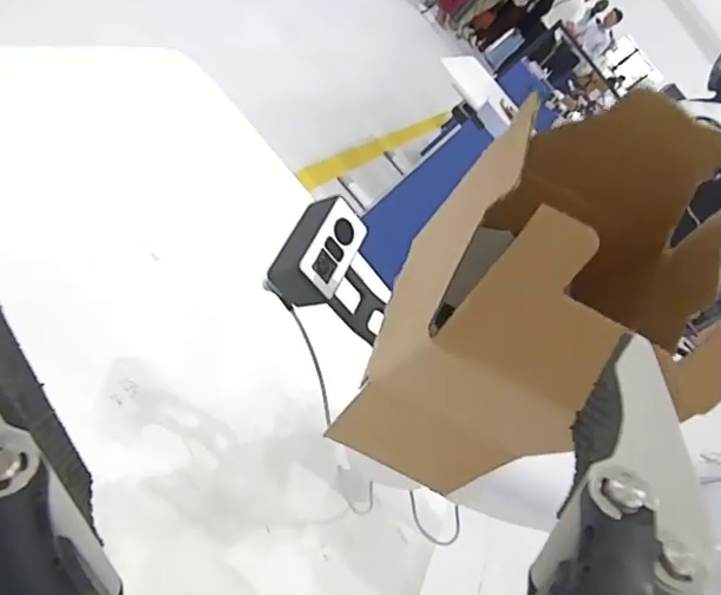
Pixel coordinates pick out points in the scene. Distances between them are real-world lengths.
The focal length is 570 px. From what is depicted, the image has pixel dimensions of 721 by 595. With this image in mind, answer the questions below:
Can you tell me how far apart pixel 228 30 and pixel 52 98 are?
2.37m

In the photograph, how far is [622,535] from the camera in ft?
0.26

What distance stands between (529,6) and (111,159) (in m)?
6.13

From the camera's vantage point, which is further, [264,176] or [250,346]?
[264,176]

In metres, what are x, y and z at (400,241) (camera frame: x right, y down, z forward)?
(0.091, -0.127, 1.307)

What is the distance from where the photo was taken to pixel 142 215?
1.579ft

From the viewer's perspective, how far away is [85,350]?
36.9 centimetres

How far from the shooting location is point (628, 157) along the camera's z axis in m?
0.19

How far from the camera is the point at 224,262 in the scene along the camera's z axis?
0.53 m

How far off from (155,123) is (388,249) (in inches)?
31.82

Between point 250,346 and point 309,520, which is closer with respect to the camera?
point 309,520

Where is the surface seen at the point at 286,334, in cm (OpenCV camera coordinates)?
(-7.0, 3.5, 53.2)

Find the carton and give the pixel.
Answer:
[537,320]

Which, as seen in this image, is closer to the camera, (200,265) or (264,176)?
(200,265)

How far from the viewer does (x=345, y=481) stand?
1.581 feet

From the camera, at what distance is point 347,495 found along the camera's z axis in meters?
0.47

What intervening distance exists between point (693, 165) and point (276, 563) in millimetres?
346

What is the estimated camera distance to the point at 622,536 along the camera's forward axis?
7.9 centimetres
